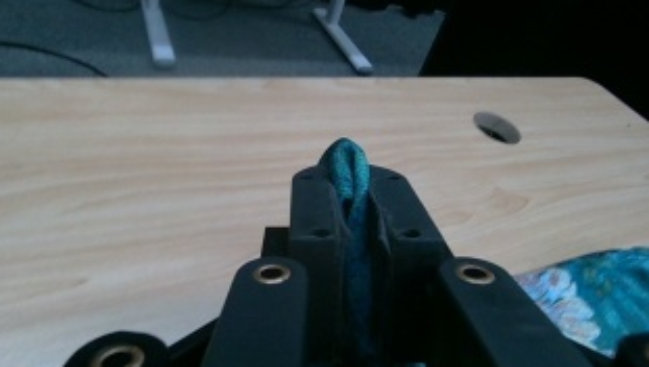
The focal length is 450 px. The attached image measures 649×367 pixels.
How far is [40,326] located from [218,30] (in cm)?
161.8

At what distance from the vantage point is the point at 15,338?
0.639ft

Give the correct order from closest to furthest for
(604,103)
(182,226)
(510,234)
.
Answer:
1. (182,226)
2. (510,234)
3. (604,103)

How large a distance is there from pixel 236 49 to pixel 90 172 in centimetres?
142.5

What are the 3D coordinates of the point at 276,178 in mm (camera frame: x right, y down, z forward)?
(-34, -4, 315)

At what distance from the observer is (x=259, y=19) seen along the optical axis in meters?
1.819

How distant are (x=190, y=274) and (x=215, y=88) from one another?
17.8 cm

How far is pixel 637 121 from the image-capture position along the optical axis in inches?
22.00

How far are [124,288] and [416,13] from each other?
7.684ft

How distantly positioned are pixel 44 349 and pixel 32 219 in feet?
0.250

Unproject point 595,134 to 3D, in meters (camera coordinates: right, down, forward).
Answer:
(0.293, -0.053, 0.503)

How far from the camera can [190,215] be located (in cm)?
27.0

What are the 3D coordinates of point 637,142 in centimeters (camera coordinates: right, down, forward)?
(34.5, -4.5, 51.5)

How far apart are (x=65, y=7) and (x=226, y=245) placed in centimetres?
161.7

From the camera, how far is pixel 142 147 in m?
0.299

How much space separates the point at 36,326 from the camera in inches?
7.91

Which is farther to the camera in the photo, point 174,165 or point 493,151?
point 493,151

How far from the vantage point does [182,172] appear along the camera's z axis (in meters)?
0.293

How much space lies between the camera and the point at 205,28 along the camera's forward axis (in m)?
1.655

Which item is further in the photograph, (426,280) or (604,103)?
(604,103)

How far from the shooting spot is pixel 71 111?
0.302 meters

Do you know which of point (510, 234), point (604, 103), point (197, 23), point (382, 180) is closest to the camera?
point (382, 180)

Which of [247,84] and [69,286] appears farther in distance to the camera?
[247,84]
